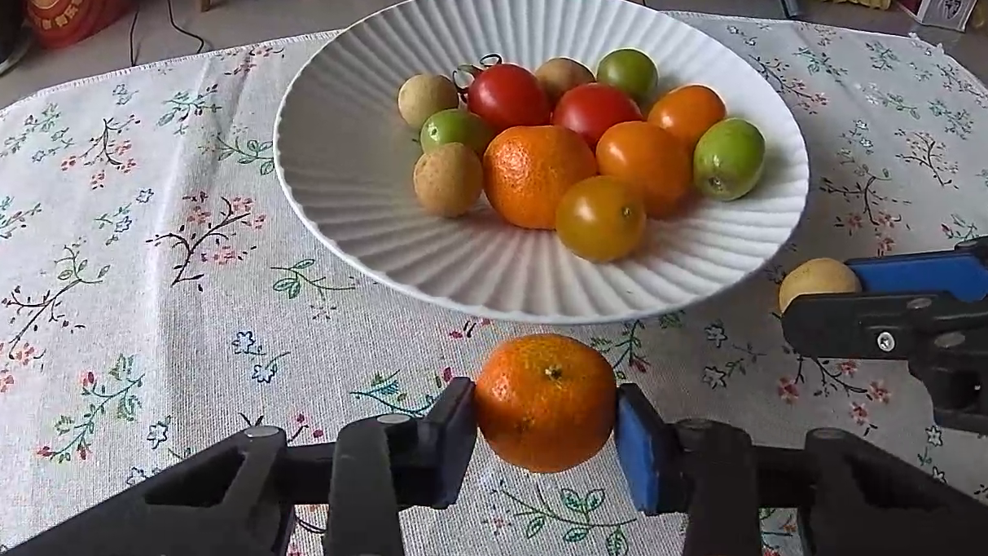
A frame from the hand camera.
How wide must the gripper open to fit around the small brown round fruit at column 446, row 177? Tell me briefly.
Roughly 0.9 inches.
In the actual world, the white ribbed plate at column 347, row 154 is how far from the small brown round fruit at column 446, row 177? Tell me briefly.
About 1.8 inches.
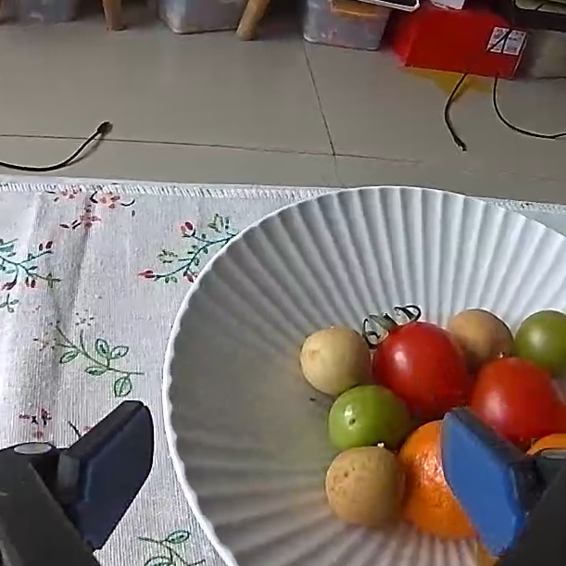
How wide must the gripper open to fit around the small tan fruit at column 366, row 481? Tell me briefly.
Roughly 1.0 inches.
In the actual world, the white ribbed plate at column 345, row 255 is how far from the small tan fruit at column 366, row 481? Tell me briefly.
About 4.2 inches.
